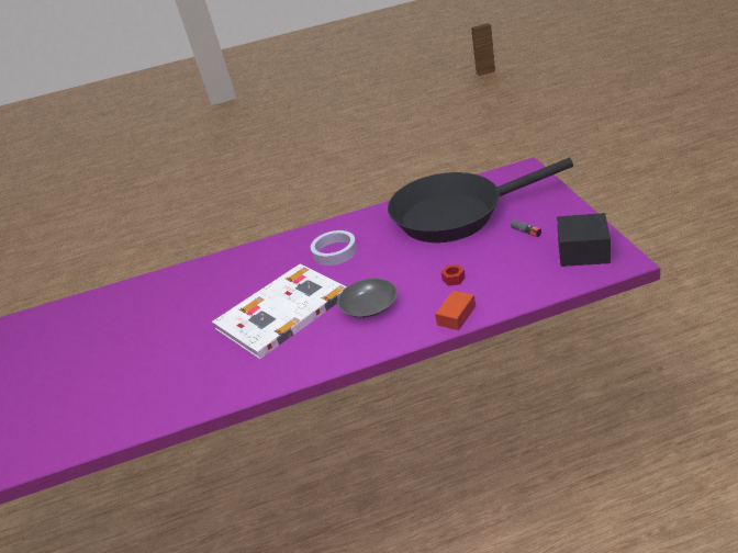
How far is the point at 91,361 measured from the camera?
1351 millimetres

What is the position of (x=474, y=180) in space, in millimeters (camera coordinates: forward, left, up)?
(1554, -235, 214)

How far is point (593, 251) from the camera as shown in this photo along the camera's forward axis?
1.27 meters

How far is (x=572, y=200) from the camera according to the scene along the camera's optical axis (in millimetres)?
1477

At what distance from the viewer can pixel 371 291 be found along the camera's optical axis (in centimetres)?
134.6

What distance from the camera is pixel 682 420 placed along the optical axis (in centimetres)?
184.1

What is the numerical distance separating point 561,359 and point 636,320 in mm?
290

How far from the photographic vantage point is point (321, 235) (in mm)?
1512

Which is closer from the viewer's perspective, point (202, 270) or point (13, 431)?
point (13, 431)

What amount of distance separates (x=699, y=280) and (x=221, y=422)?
175.0 cm

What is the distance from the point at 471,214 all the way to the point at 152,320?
0.69 m

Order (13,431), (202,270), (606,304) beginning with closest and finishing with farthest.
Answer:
(13,431)
(202,270)
(606,304)

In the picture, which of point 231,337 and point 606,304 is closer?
point 231,337

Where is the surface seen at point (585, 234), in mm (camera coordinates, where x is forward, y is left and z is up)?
(1272, -398, 78)

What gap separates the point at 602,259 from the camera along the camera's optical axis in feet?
4.18

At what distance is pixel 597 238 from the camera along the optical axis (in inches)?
49.35

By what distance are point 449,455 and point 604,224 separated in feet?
2.90

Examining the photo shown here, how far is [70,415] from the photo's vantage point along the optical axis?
1.24 metres

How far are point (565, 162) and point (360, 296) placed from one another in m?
0.53

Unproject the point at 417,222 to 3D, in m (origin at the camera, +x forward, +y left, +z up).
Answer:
(1.518, -0.106, 0.118)

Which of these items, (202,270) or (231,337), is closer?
(231,337)

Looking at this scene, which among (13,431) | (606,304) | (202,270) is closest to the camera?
(13,431)

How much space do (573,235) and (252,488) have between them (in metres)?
1.18
